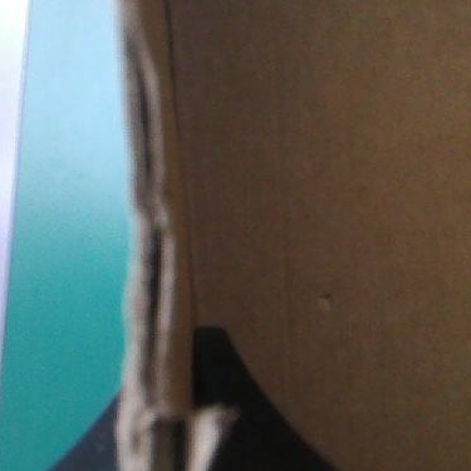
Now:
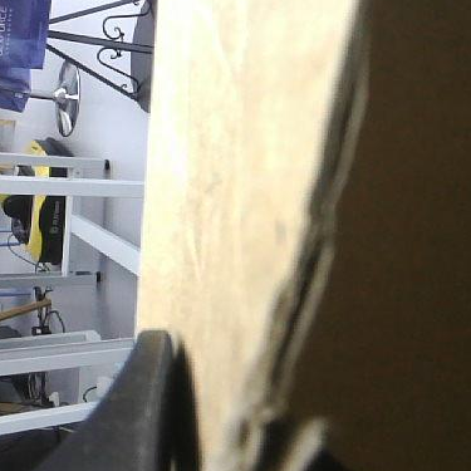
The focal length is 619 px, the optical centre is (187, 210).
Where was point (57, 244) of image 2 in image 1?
out of view
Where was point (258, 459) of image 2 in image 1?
on the gripper
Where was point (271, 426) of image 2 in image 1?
on the gripper
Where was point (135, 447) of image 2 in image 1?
on the gripper
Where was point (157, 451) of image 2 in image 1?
on the gripper
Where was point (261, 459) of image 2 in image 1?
on the gripper
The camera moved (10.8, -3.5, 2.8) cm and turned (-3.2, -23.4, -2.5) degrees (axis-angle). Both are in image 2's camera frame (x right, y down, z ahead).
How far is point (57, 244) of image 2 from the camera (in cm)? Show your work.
In image 1: out of view, so can't triangulate
Depth: about 315.6 cm
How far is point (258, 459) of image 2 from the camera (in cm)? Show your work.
In image 1: it moves with the camera, so can't triangulate
Depth: about 7.3 cm
